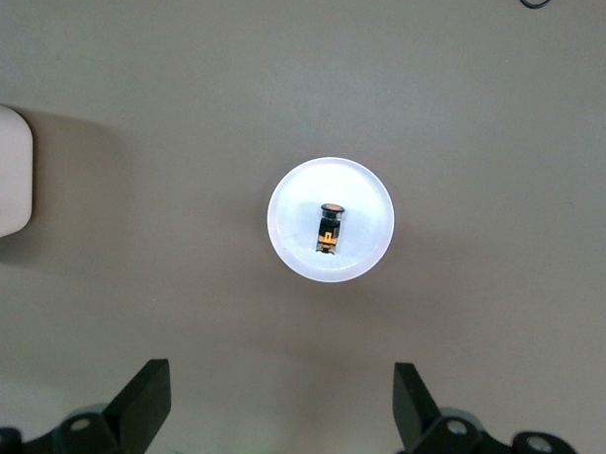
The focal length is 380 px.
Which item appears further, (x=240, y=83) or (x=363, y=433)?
(x=363, y=433)

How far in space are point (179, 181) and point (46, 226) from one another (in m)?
0.243

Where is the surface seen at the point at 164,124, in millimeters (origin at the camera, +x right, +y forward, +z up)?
(-207, 576, 153)

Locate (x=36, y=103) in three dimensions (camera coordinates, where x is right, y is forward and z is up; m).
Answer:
(-0.410, 0.591, 0.190)

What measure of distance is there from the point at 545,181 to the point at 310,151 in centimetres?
33.6

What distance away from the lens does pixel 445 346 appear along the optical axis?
592 mm

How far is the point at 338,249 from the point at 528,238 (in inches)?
10.98

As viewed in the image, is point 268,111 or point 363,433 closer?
point 268,111

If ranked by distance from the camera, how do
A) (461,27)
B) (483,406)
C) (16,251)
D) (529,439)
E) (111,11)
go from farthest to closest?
(16,251) → (483,406) → (111,11) → (461,27) → (529,439)

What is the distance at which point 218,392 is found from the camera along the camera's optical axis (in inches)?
25.69

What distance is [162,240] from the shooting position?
2.006ft

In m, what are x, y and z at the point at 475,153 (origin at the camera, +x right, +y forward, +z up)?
(0.244, 0.535, 0.104)

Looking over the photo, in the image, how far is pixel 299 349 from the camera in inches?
24.44

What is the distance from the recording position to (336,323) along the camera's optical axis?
60.6cm

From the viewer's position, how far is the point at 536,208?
53.9 centimetres

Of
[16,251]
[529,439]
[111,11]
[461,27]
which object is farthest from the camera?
[16,251]

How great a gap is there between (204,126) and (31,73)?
27.9 cm

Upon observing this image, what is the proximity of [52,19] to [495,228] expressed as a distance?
71.7cm

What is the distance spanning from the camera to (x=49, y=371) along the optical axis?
68.2 centimetres

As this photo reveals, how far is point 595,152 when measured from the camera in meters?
0.517

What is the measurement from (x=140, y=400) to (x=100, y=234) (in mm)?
570

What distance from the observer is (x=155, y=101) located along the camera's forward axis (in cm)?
57.1

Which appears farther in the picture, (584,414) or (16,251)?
(16,251)
